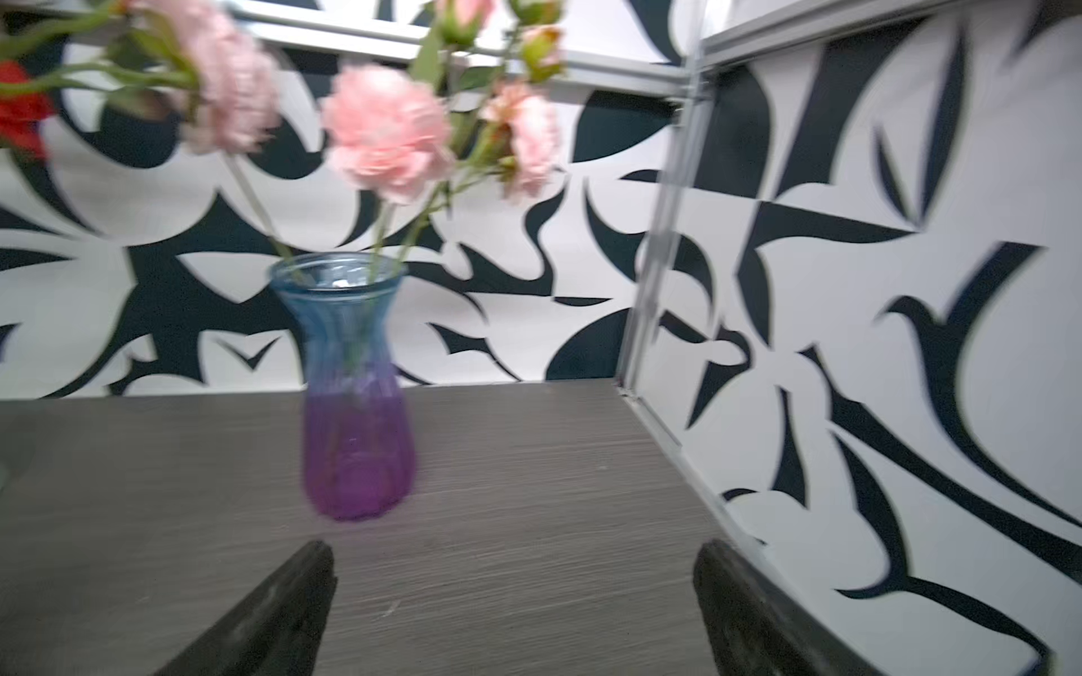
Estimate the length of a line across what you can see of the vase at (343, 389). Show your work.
True size ≈ 22.2 cm
Edge pixels: (334, 252), (353, 519)
Apparent size = √((353 - 334)² + (519 - 252)²) = 268 px
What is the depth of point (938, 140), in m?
0.292
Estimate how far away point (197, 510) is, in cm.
34.8
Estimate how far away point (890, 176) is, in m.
0.321
